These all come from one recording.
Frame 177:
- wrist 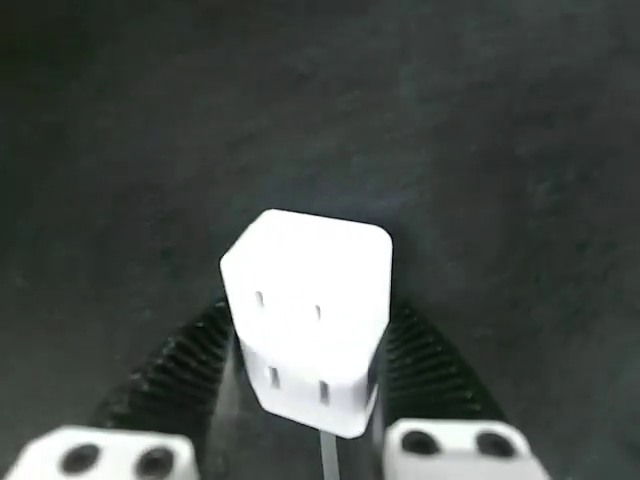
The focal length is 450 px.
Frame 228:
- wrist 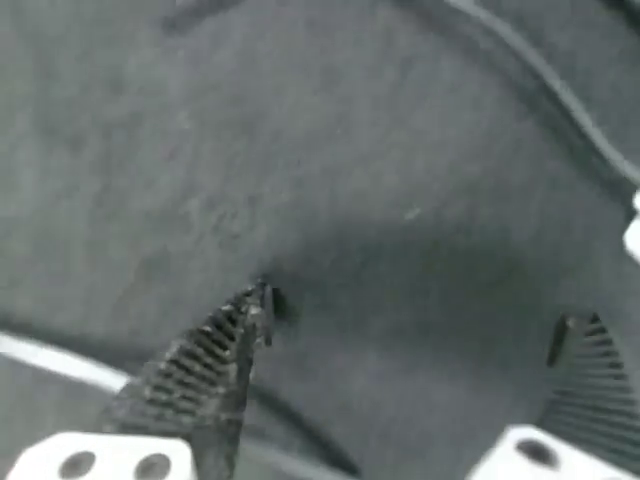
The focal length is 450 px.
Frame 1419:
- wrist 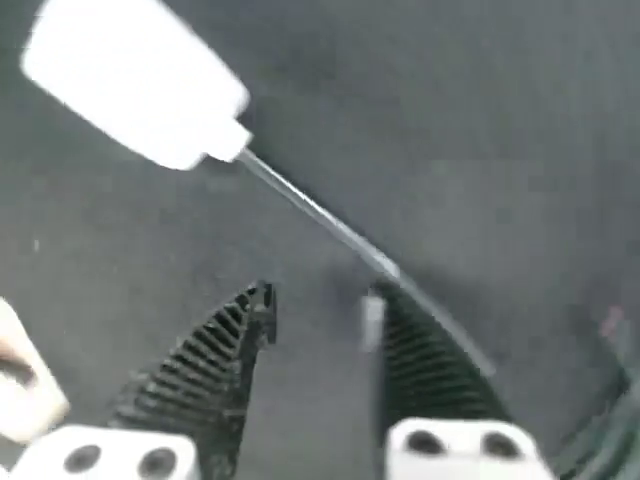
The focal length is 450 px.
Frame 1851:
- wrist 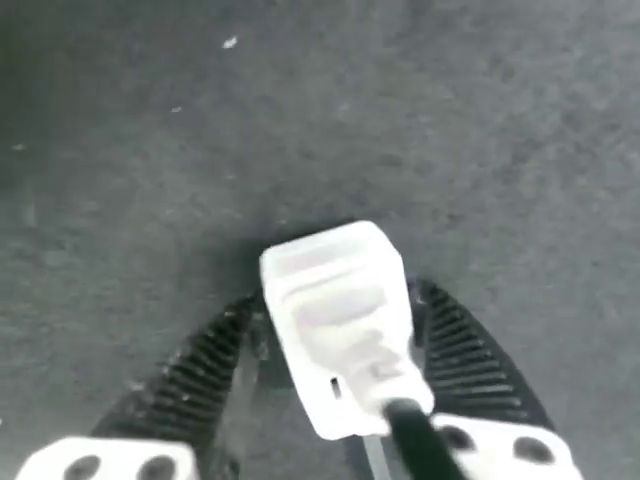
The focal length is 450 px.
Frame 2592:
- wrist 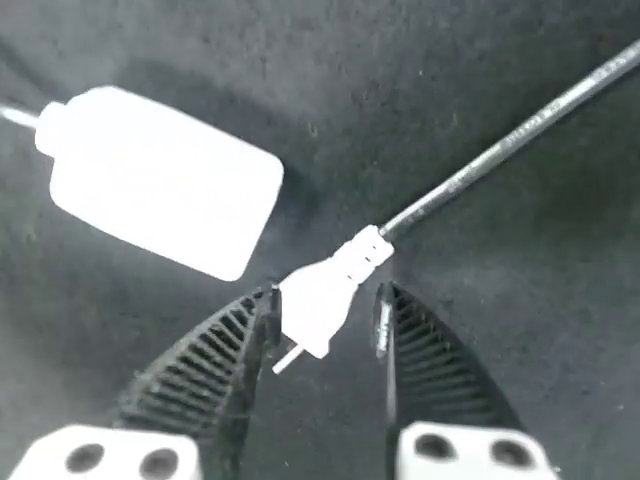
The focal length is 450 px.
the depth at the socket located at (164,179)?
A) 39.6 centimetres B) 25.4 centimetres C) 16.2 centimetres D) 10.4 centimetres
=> D
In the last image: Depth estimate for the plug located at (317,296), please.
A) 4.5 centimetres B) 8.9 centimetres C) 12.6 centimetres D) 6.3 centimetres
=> C
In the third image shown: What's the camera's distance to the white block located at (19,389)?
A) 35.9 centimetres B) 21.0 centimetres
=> B
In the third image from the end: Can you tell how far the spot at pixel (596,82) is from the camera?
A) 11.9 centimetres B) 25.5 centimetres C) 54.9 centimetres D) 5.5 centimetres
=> A
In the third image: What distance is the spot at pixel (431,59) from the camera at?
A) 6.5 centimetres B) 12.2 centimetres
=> B
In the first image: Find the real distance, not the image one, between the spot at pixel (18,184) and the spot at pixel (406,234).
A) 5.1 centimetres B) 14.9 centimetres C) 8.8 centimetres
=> C
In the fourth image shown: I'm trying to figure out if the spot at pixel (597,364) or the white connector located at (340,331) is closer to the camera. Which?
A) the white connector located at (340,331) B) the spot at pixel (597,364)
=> A
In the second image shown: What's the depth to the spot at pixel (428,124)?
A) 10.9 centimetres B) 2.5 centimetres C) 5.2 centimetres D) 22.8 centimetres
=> A
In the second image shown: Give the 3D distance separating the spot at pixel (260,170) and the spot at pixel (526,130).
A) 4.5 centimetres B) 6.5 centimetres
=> B
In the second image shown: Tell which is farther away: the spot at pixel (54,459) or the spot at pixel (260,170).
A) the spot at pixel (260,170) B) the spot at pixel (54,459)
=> A
